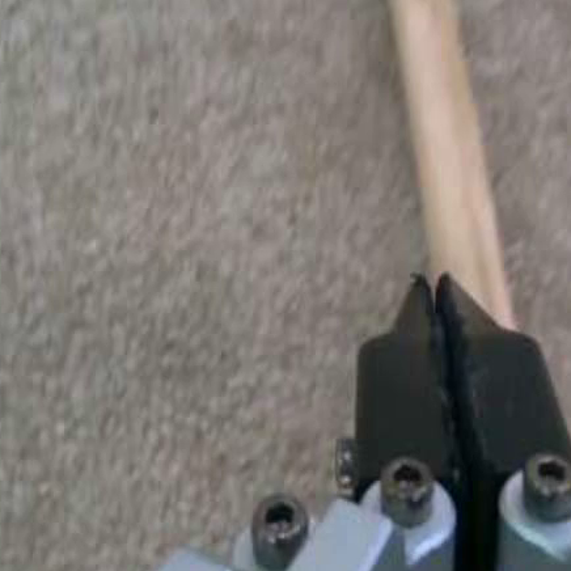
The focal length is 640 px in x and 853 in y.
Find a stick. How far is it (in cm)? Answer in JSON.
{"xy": [424, 49], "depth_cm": 14.6}
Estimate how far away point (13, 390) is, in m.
0.151
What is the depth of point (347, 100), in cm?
16.0
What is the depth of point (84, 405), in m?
0.152
